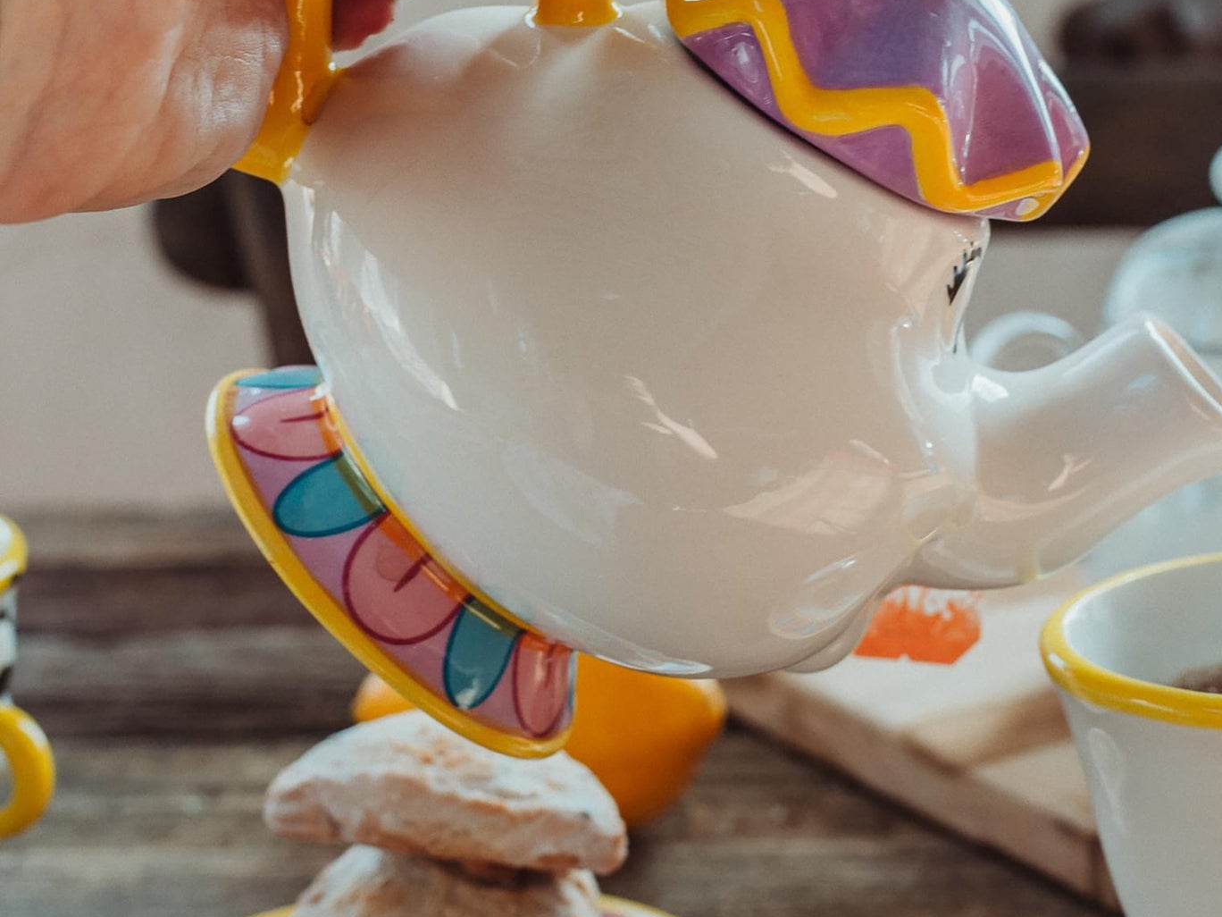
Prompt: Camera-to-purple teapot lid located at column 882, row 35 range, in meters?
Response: 0.579 m

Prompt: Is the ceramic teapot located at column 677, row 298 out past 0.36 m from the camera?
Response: yes

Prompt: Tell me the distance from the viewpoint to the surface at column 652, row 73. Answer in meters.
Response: 0.582 m

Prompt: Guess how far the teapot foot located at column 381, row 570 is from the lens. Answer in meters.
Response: 0.606 m

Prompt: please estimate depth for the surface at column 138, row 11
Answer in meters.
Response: 0.574 m

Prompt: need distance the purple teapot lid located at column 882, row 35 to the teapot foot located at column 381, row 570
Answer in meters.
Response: 0.157 m

